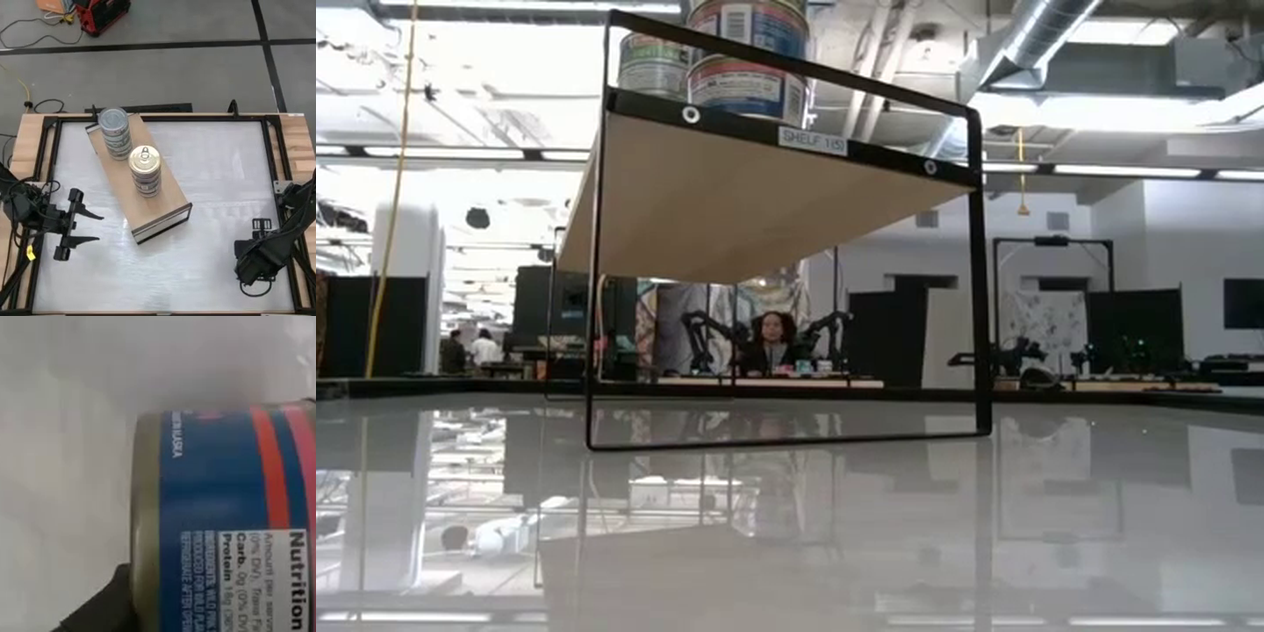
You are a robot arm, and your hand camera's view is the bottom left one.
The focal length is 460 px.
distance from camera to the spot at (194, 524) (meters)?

0.083

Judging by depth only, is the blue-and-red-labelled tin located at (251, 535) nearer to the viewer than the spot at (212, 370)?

Yes

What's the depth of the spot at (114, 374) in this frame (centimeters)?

14.3

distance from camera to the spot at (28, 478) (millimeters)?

159

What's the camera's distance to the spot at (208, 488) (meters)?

0.086

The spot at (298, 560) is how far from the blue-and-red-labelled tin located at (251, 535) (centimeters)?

1.0

